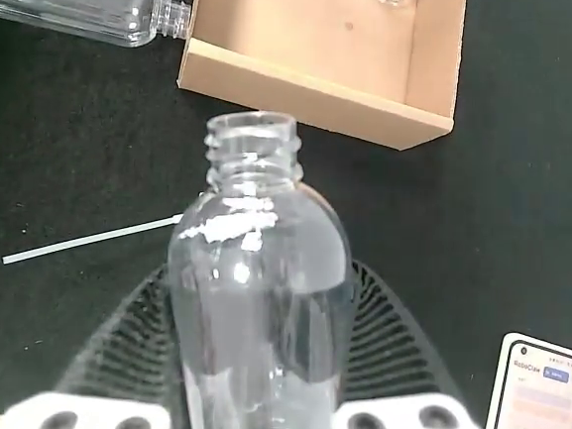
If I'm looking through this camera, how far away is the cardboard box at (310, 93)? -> I'd say 22.6 centimetres.
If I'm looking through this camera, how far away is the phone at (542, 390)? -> I'd say 30.9 centimetres.
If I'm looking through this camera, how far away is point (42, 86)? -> I'd say 23.3 centimetres.
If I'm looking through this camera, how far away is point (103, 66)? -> I'd say 24.4 centimetres.
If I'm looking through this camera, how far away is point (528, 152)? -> I'd say 32.3 centimetres.
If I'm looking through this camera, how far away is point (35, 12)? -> I'd say 23.3 centimetres.
